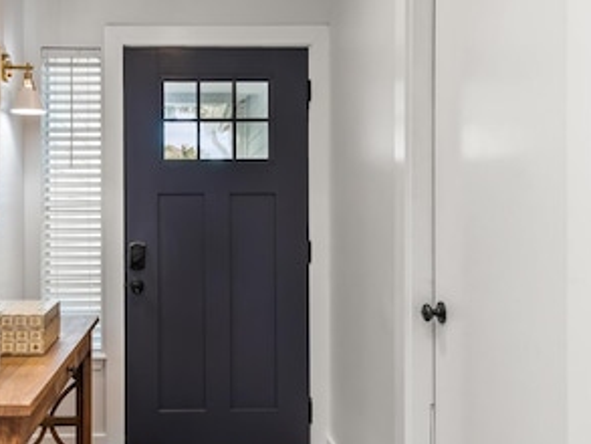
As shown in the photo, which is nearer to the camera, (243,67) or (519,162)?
(519,162)

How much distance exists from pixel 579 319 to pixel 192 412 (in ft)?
7.44

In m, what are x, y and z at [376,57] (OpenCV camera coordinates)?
(0.28, -0.59, 2.34)

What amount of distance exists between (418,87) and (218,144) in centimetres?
128

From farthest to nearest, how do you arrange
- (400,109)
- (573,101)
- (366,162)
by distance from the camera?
(366,162)
(400,109)
(573,101)

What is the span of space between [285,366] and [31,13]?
2092mm

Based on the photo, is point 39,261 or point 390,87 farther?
point 39,261

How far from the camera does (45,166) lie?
2938mm

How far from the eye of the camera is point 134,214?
2.96 meters

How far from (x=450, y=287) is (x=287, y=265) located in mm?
1308

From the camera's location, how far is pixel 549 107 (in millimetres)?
1391

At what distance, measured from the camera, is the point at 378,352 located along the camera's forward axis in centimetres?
236

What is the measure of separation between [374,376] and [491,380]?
0.79 metres

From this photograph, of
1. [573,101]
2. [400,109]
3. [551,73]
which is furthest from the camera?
[400,109]

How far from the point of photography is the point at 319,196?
10.2 ft

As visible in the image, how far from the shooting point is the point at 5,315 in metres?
1.87

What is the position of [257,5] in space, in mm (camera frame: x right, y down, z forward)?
(-197, -1051, 3069)

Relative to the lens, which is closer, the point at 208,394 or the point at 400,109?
the point at 400,109

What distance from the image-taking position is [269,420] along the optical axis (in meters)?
3.09

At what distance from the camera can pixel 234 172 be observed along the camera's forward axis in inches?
120

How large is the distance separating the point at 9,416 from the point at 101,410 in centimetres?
173

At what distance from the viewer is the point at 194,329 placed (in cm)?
302

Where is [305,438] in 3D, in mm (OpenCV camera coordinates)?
(34, 1051, 3120)
